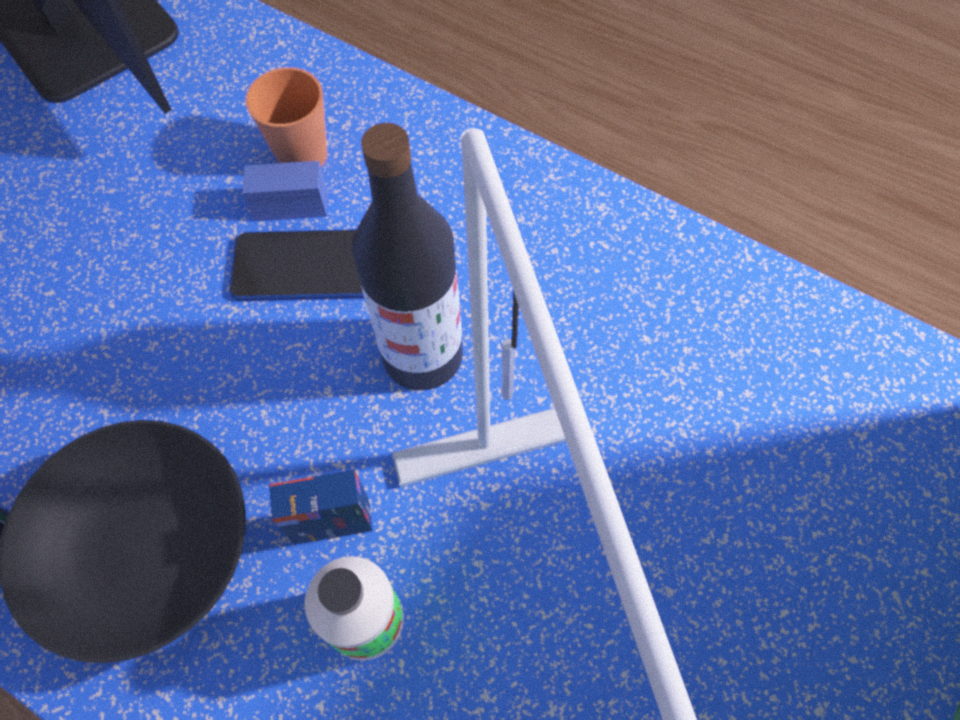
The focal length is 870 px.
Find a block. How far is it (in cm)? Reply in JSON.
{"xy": [285, 191], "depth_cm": 83.7}
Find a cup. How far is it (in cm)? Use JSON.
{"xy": [289, 105], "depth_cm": 88.4}
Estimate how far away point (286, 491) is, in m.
0.67
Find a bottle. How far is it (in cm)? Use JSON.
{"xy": [407, 268], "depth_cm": 61.5}
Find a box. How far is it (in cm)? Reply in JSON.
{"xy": [321, 507], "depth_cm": 66.2}
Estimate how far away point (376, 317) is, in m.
0.69
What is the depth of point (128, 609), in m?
0.71
